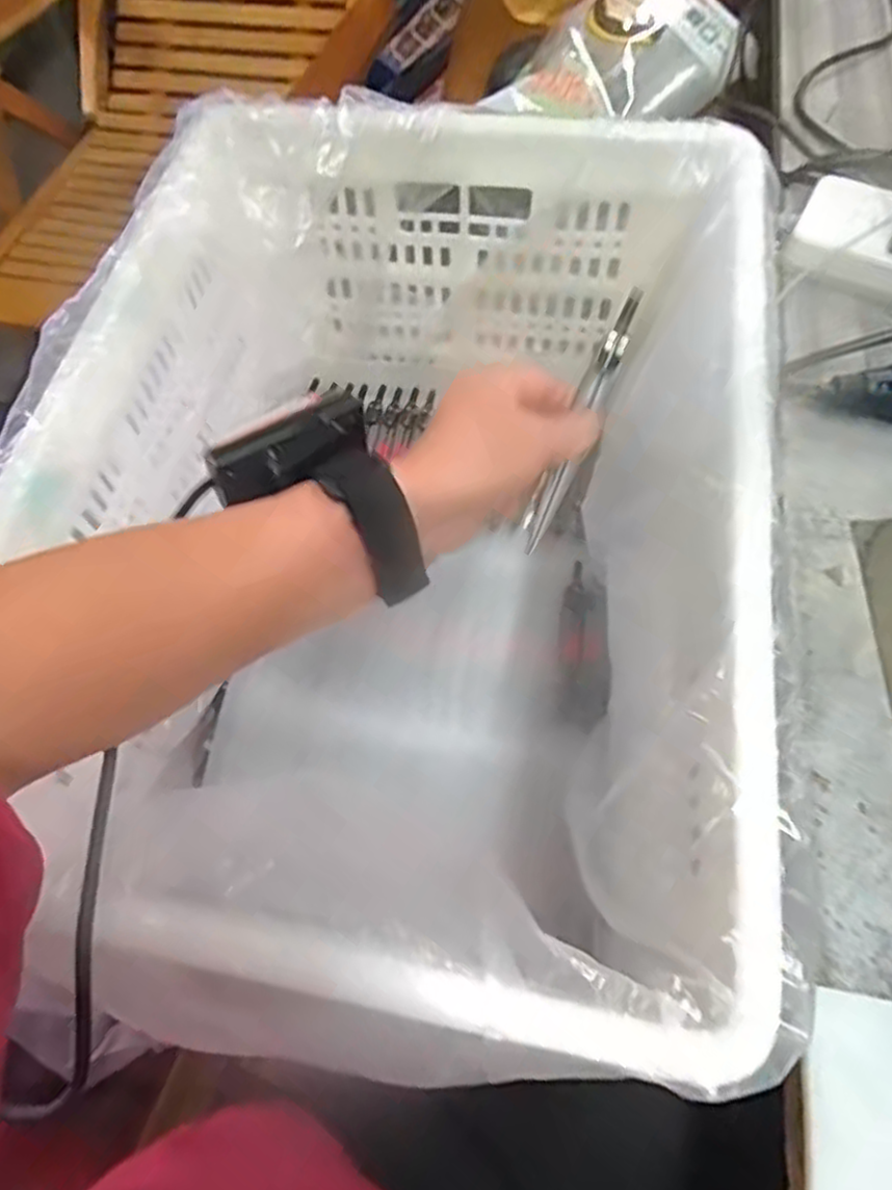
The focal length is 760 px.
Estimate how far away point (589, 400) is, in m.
0.362
